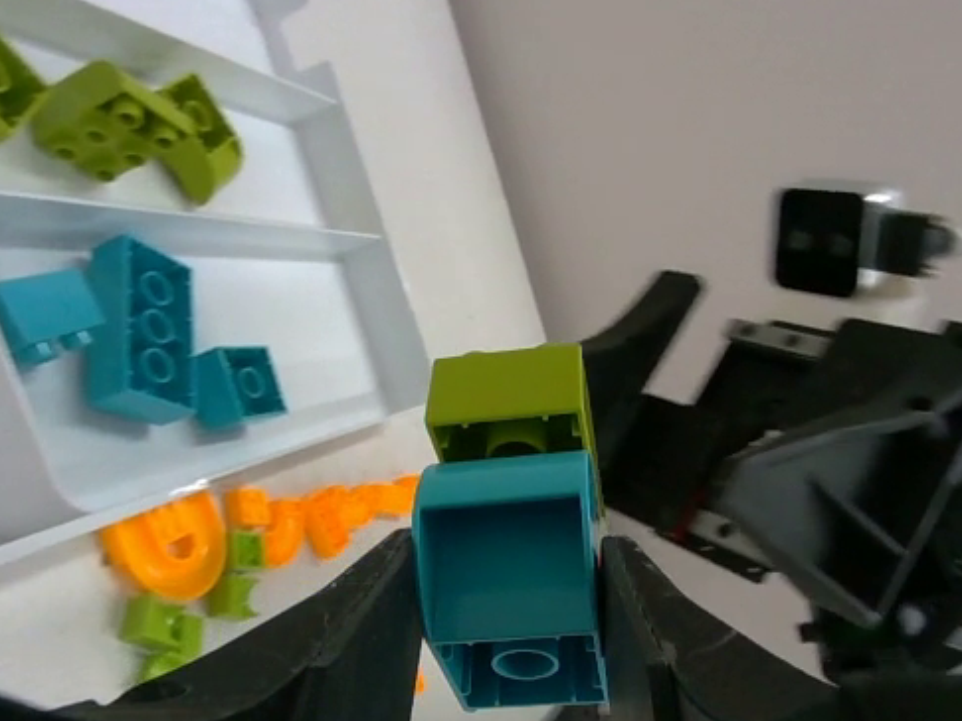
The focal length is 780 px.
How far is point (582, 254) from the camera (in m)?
0.816
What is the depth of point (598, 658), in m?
0.148
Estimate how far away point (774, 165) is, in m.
0.744
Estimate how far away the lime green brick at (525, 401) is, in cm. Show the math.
Physical size ≈ 3.1 cm
Endpoints: (428, 405), (586, 400)
Size in the image = √((586 - 428)² + (405 - 400)²) = 158 px
Depth = focal length × physical size / size in the image = 780 × 3.1 / 158 = 15.3 cm
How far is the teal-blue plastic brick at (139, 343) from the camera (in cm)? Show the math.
Physical size ≈ 6.8 cm
Endpoints: (139, 242), (139, 420)
Size in the image = 420 - 242 = 178 px
Depth = focal length × physical size / size in the image = 780 × 6.8 / 178 = 29.8 cm
